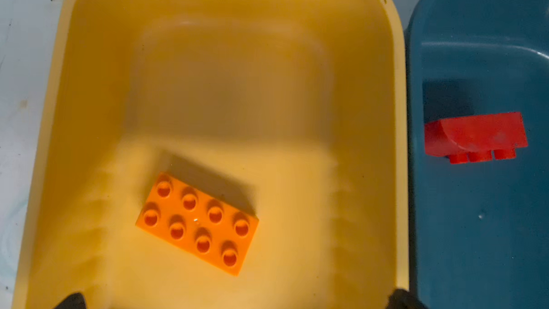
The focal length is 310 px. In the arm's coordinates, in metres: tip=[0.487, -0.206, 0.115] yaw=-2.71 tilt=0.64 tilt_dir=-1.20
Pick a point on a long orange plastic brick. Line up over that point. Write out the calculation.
Long orange plastic brick: pixel (184, 217)
Spot straight below the gripper: (226, 250)
Error right in the image ≈ -0.023 m
Error up in the image ≈ 0.016 m
Image right, in the arm's axes = (cos(yaw), sin(yaw)) = (cos(-2.71), sin(-2.71)) = (-0.908, -0.418)
Image up, in the arm's axes = (-sin(yaw), cos(yaw)) = (0.418, -0.908)
Move = error right × image right + error up × image up = -0.023 × (-0.908, -0.418) + 0.016 × (0.418, -0.908) = (0.028, -0.005) m
Goal = tip + move = (0.487, -0.206) + (0.028, -0.005) = (0.515, -0.211) m
Distance to move = √(0.028² + (-0.005)²) = 0.028 m
Already lined up (within 0.02 m)? 0.028 ≥ 0.02, so no
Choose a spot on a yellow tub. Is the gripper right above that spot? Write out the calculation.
Yellow tub: pixel (227, 74)
Spot straight below the gripper: (226, 250)
Error right in the image ≈ 0.001 m
Error up in the image ≈ 0.101 m
Image right, in the arm's axes = (cos(yaw), sin(yaw)) = (cos(-2.71), sin(-2.71)) = (-0.908, -0.418)
Image up, in the arm's axes = (-sin(yaw), cos(yaw)) = (0.418, -0.908)
Move = error right × image right + error up × image up = 0.001 × (-0.908, -0.418) + 0.101 × (0.418, -0.908) = (0.041, -0.092) m
Goal = tip + move = (0.487, -0.206) + (0.041, -0.092) = (0.528, -0.298) m
Distance to move = √(0.041² + (-0.092)²) = 0.101 m
Lined up (within 0.02 m)? 0.101 ≥ 0.02, so no
